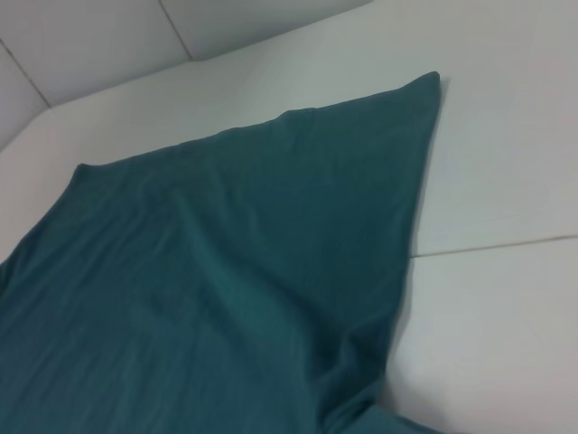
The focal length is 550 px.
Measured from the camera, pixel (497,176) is 441 mm away.
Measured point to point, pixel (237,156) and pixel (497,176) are 310 mm apart.
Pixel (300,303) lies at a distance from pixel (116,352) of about 168 mm.
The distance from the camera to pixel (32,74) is 1141 mm.
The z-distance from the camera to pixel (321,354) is 367 mm.
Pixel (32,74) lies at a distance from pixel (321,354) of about 1031 mm.
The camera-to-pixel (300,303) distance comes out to 417 mm.
